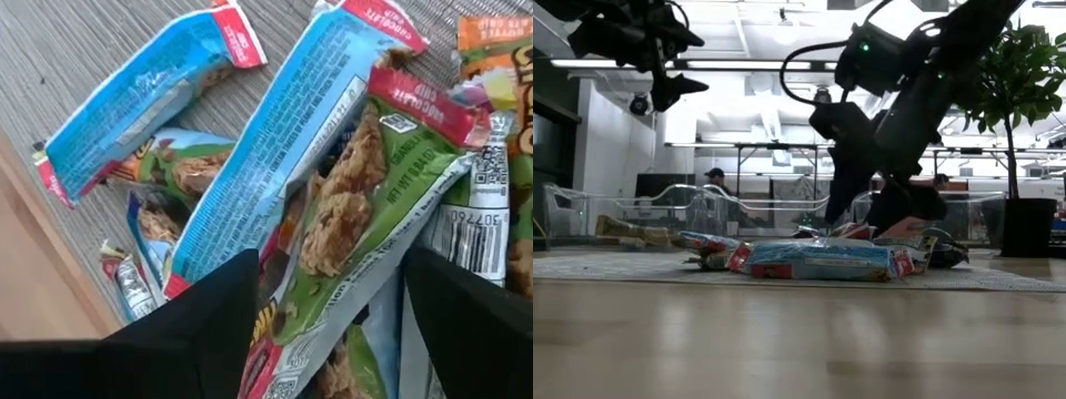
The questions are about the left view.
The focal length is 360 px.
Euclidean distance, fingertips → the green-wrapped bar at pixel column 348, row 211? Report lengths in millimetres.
17 millimetres.
